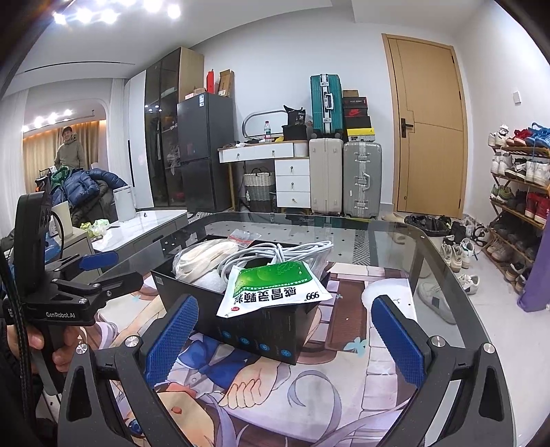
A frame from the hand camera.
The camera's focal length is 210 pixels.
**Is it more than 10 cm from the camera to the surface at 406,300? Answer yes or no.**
Yes

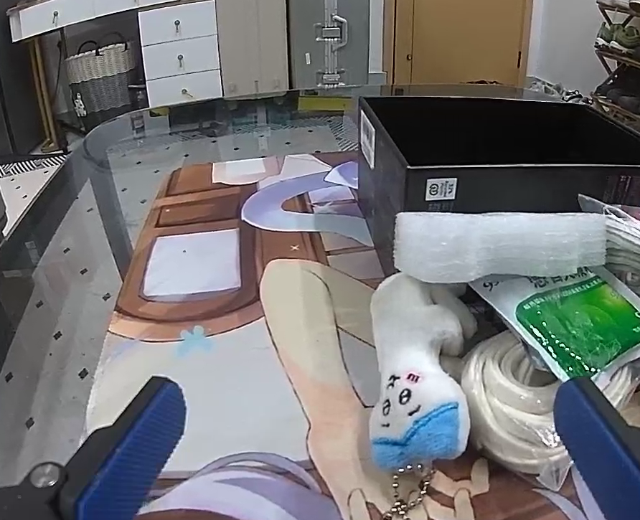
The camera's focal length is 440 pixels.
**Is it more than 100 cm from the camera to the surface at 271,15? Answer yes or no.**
Yes

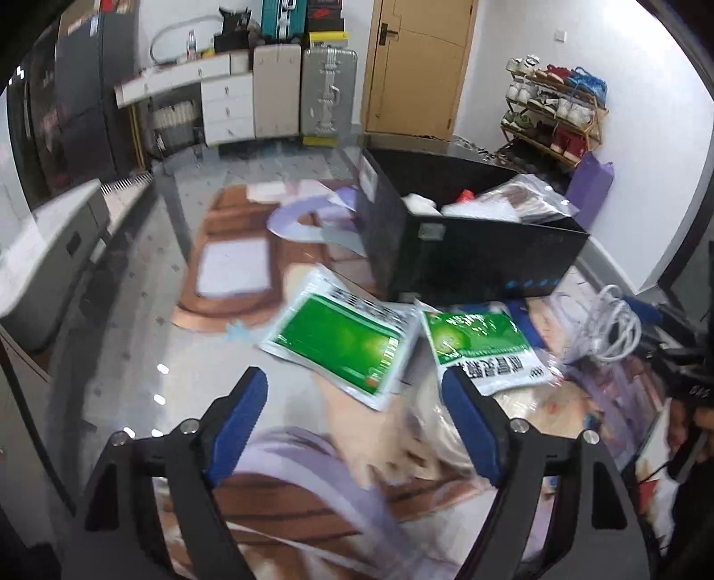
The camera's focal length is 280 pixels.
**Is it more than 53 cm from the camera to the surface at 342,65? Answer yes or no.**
Yes

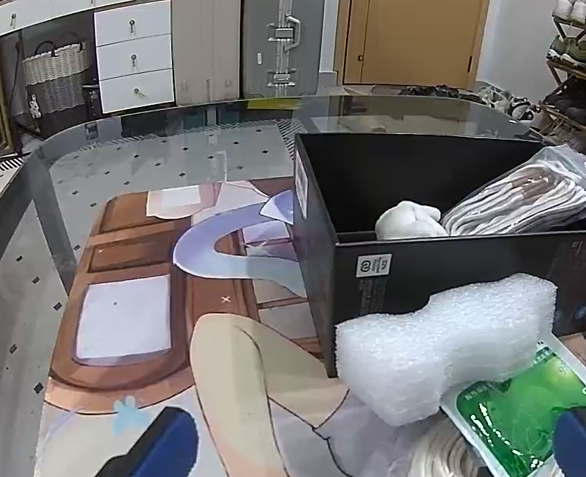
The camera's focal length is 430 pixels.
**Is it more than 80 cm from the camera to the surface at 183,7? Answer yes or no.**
Yes

